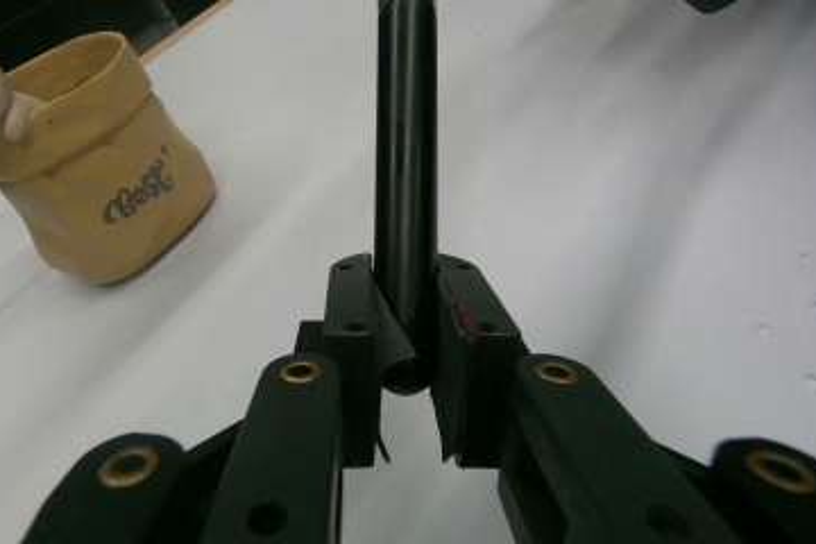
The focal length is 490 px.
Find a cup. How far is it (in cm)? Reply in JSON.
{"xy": [107, 191], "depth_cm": 19.3}
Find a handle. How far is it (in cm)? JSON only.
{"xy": [404, 171], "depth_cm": 9.6}
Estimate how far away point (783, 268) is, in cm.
13.6
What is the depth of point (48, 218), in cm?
19.3
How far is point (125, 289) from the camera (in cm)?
21.7
